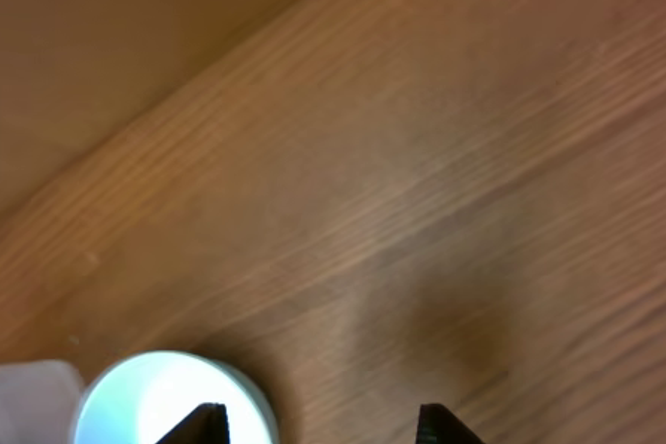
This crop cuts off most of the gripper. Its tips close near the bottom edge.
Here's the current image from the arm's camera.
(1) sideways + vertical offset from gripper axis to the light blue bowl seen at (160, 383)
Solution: You'd move 95mm to the left and 123mm down.
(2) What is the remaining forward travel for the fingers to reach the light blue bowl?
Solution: About 165mm along the axis.
